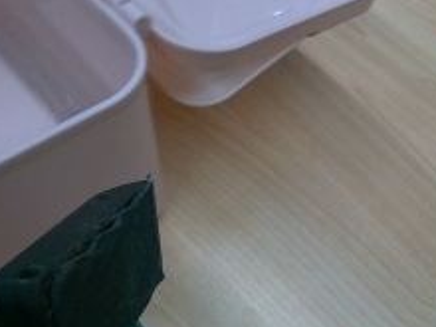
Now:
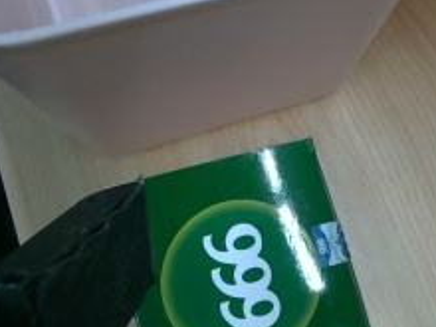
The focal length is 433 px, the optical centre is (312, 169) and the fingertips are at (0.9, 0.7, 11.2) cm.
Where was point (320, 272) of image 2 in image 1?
out of view
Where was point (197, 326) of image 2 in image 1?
out of view
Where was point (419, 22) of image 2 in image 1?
[220, 129]
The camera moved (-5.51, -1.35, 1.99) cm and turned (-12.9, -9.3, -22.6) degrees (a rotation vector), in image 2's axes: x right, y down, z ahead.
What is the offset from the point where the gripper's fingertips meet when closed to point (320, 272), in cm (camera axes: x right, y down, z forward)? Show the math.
In image 1: out of view, so can't triangulate
Depth ≈ 15.2 cm
Right of the camera = (x − centre x) × depth ÷ focal length = (320 − 312) × 15.2 ÷ 433 = 0.3 cm
Down from the camera = (y − centre y) × depth ÷ focal length = (272 − 169) × 15.2 ÷ 433 = 3.6 cm
From the fingertips = (right, down, depth) − fingertips = (0.3, 3.6, 15.2) − (0.9, 0.7, 11.2) = (-0.6, 2.9, 4.0) cm
If I closed now, would that point be between the fingertips? no
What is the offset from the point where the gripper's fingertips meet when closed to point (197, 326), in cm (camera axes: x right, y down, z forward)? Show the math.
In image 1: out of view, so can't triangulate
Depth ≈ 14.1 cm
Right of the camera = (x − centre x) × depth ÷ focal length = (197 − 312) × 14.1 ÷ 433 = -3.7 cm
Down from the camera = (y − centre y) × depth ÷ focal length = (326 − 169) × 14.1 ÷ 433 = 5.1 cm
From the fingertips = (right, down, depth) − fingertips = (-3.7, 5.1, 14.1) − (0.9, 0.7, 11.2) = (-4.6, 4.4, 2.9) cm
If I closed now, would that point be between the fingertips? no
